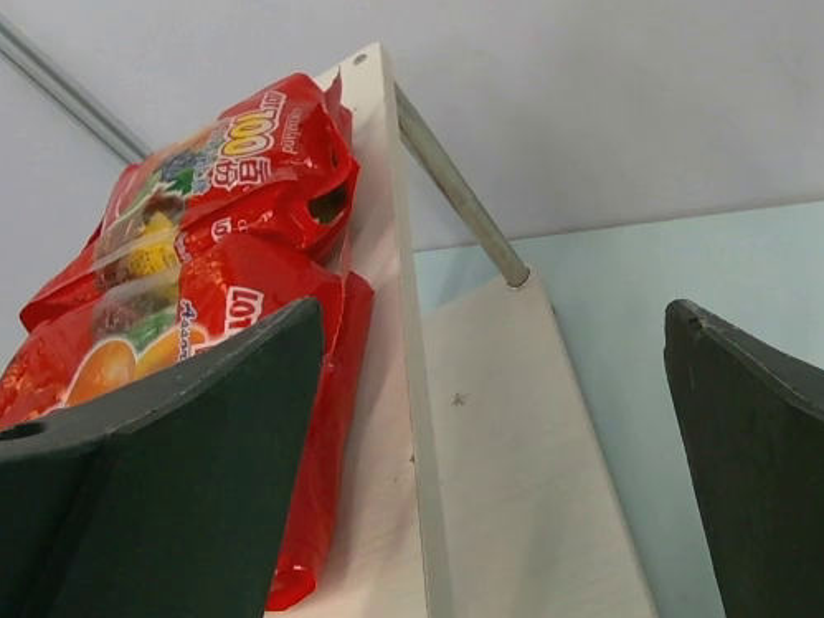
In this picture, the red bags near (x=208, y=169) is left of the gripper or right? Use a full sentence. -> To reach the red bags near (x=208, y=169), the hand has to go left.
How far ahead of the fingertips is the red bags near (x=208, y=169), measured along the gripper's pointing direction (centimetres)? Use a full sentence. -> The remaining forward travel before the fingers are even with the red bags near (x=208, y=169) is 14.1 centimeters.
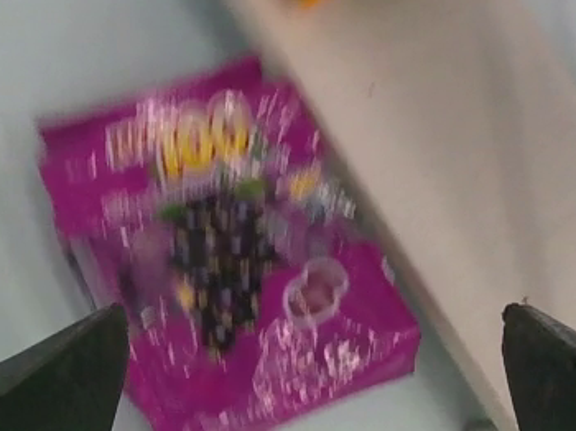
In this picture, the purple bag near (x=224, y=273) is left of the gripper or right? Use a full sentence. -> To reach the purple bag near (x=224, y=273), the hand has to go left.
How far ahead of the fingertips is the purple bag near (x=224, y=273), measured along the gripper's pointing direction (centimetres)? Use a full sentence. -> The remaining forward travel before the fingers are even with the purple bag near (x=224, y=273) is 9.4 centimeters.
